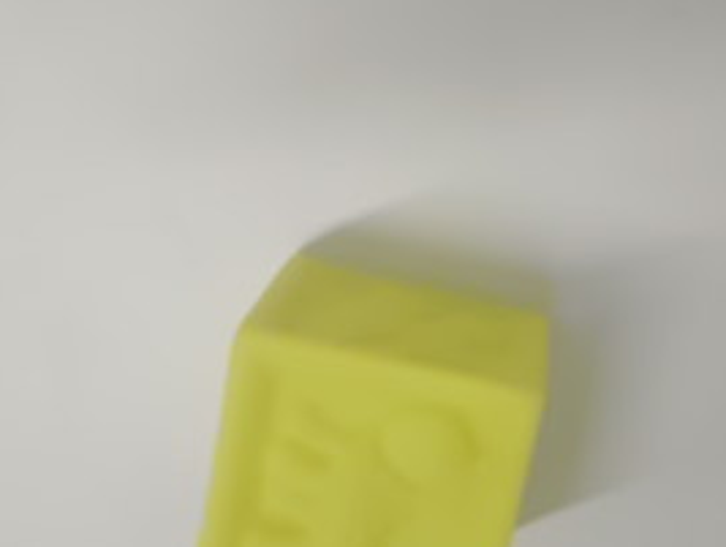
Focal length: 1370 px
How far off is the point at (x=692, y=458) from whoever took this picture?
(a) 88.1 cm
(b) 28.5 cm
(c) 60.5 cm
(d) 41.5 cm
b
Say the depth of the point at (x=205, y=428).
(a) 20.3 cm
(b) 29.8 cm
b
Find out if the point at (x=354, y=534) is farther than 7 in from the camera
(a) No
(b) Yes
b
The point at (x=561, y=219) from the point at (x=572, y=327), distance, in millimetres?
23 mm
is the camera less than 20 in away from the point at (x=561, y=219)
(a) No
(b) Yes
b
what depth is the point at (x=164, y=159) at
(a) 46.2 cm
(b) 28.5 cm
b
